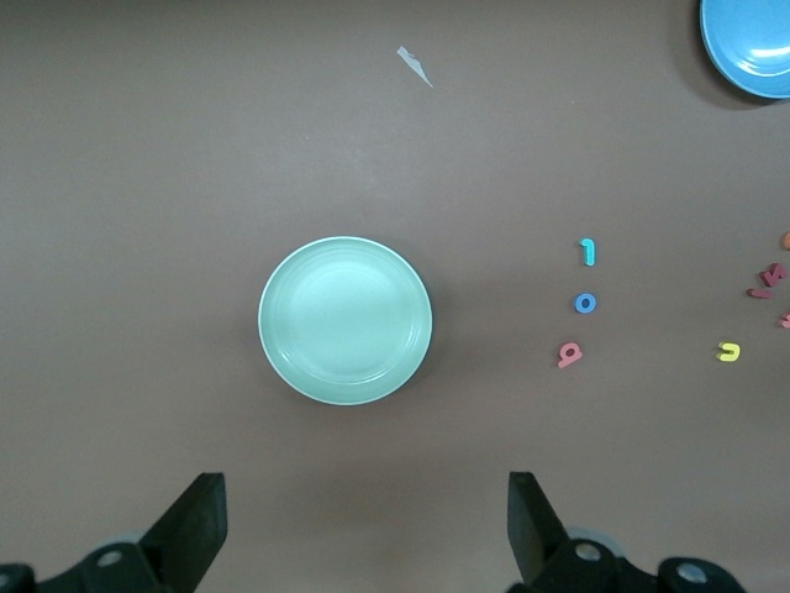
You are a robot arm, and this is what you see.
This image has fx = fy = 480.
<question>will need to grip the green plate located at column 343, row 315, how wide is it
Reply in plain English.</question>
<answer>The green plate located at column 343, row 315 is approximately 19.7cm in width.</answer>
